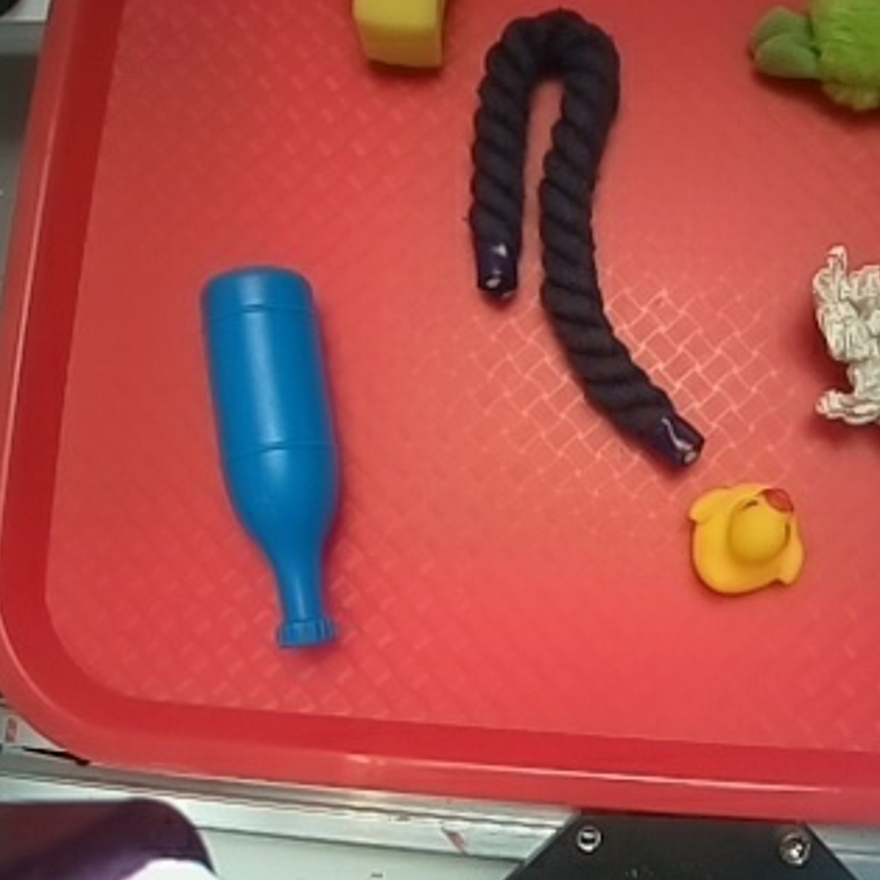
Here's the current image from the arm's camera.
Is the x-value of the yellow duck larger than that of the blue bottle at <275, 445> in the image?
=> Yes
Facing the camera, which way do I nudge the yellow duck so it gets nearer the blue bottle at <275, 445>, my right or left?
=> Right
